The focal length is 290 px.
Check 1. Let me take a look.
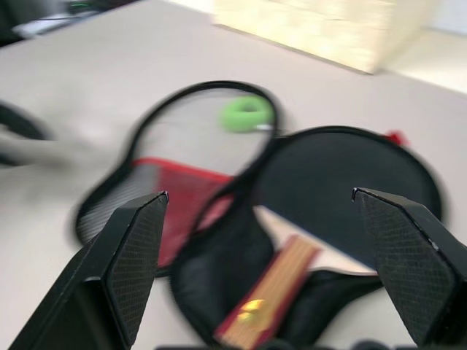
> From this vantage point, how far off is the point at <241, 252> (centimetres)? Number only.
23.0
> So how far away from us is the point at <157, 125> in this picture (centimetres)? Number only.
34.8
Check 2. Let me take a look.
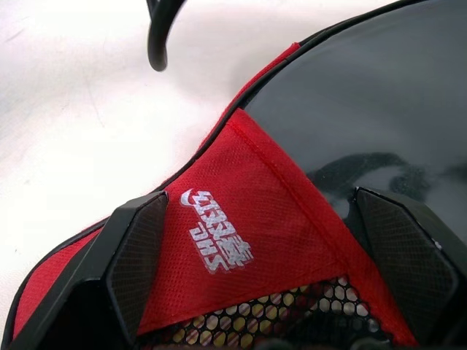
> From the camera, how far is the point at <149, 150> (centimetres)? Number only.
14.4
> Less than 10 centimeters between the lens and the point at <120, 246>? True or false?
True.
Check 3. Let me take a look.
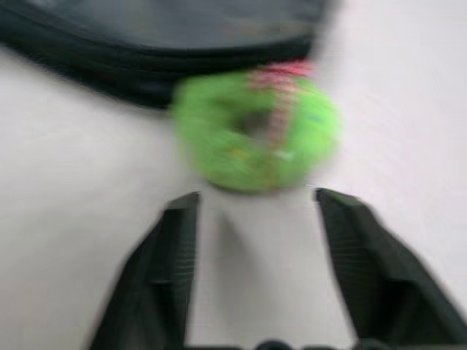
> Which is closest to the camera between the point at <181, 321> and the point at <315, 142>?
point at <181, 321>
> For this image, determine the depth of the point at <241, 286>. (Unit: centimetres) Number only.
11.7
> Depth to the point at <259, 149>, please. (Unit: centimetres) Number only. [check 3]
13.1
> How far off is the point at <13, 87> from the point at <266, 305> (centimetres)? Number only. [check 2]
19.9
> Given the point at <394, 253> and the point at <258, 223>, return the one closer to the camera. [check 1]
point at <394, 253>
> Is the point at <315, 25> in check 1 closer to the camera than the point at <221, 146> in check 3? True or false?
False.
